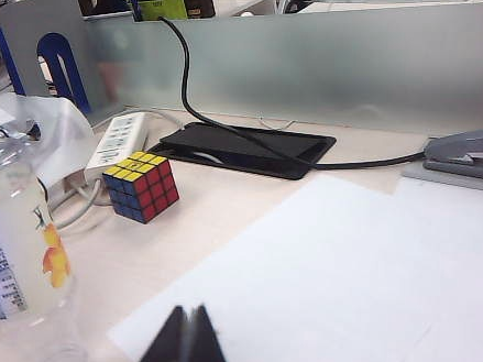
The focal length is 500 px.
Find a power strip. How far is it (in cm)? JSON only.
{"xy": [127, 131], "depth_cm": 74.9}
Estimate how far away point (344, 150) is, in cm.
64.9
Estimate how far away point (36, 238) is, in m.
0.323
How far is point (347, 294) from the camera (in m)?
0.423
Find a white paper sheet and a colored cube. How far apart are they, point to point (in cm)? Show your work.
White paper sheet: pixel (420, 284), depth ≈ 41.7 cm
Colored cube: pixel (142, 188), depth ≈ 57.2 cm
Difference in the image plane ≈ 26.6 cm
Depth difference = 57.2 - 41.7 = 15.5 cm
Distance = √(difference in the image plane² + depth difference²) = √(26.6² + 15.5²) = 30.8 cm
